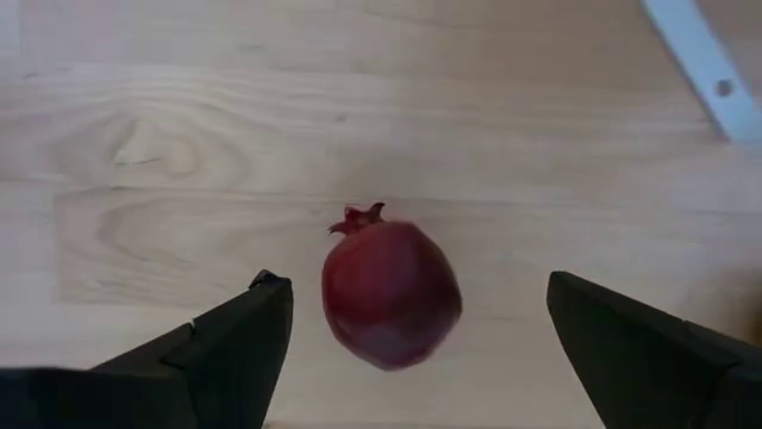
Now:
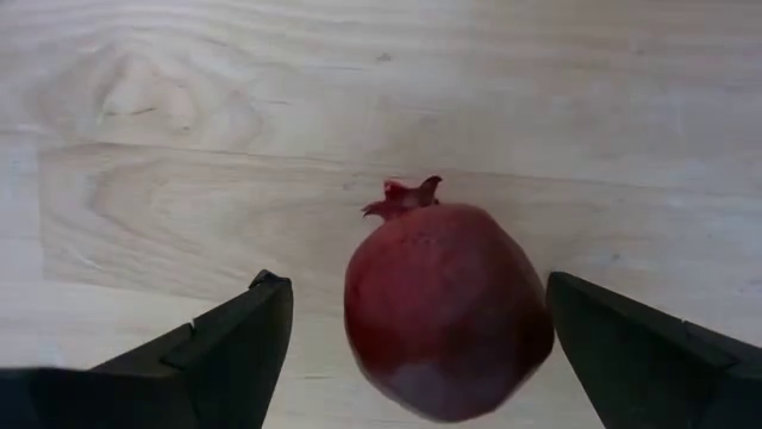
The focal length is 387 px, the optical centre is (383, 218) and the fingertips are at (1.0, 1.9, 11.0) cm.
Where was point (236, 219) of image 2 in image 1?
[225, 242]
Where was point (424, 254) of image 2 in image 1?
[375, 257]
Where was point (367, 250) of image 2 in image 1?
[334, 257]
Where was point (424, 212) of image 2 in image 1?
[373, 228]
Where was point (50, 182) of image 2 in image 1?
[66, 220]
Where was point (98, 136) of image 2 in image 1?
[110, 181]
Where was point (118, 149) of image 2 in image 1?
[126, 191]
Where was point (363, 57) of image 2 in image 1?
[326, 119]
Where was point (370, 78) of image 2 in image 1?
[332, 133]
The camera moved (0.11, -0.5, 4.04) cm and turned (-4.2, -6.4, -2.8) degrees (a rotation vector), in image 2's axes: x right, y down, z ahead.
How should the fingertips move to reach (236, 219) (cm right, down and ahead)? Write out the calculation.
In image 1: (225, 242)
Lens distortion: small
Without the rotation = (225, 242) rotated by (4.2, 6.4, 2.8) degrees = (273, 207)
Disparity in x = 273 - 236 = 37 px
Pixels from centre = 273 - 383 = -110 px
Depth = (focal length × move right - pixels from centre × move ahead) / disparity = (387 × 0.11 - (-110) × 4.04) / 37 = (42.57 - (-444.4)) / 37 = 486.97 / 37 = 13.2 cm
Right of the camera = (x - centre x) × depth / focal length = (236 - 383) × 13.2 / 387 = -5.0 cm
Down from the camera = (y - centre y) × depth / focal length = (219 - 218) × 13.2 / 387 = 0.0 cm
Offset = (right, down, depth) - fingertips = (-5.0, 0.0, 13.2) - (1.0, 1.9, 11.0) = (-6.0, -1.9, 2.2) cm
Between the fingers? no
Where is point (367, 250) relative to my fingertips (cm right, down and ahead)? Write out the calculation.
In image 1: (334, 257)
Lens distortion: small
Without the rotation = (334, 257) rotated by (4.2, 6.4, 2.8) degrees = (376, 227)
Disparity in y = 227 - 250 = -23 px
Pixels from centre = 227 - 218 = 9 px
Depth = (focal length × move down - pixels from centre × move ahead) / disparity = (387 × (-0.5) - 9 × 4.04) / (-23) = (-193.5 - 36.36) / (-23) = -229.86 / (-23) = 10.0 cm
Right of the camera = (x - centre x) × depth / focal length = (367 - 383) × 10.0 / 387 = -0.4 cm
Down from the camera = (y - centre y) × depth / focal length = (250 - 218) × 10.0 / 387 = 0.8 cm
Offset = (right, down, depth) - fingertips = (-0.4, 0.8, 10.0) - (1.0, 1.9, 11.0) = (-1.4, -1.1, -1.0) cm
Between the fingers? maybe
